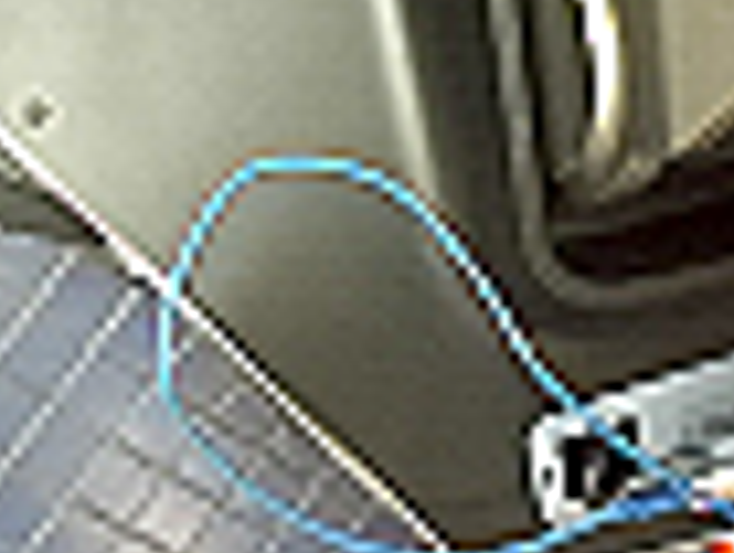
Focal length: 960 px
1. From the camera, how far is the spot at pixel (452,409) (inches)?
Roughly 16.1 in
2. Depth of the spot at pixel (473,334) from the viewer (inches)?
Roughly 16.1 in
3. Need depth of the spot at pixel (303,239) from the camera. Use inches.
Roughly 14.9 in
4. How far apart are the spot at pixel (462,101) and the spot at pixel (441,398) in real space, point to point (inches)?
Roughly 5.0 in
5. What's the range from the camera to the spot at pixel (462,101) (inches)?
Roughly 14.8 in
6. In this picture, how far from the camera is the spot at pixel (441,398) (inches)?
Roughly 16.1 in
7. What distance separates the spot at pixel (547,26) from the camera (inches)?
Roughly 13.6 in
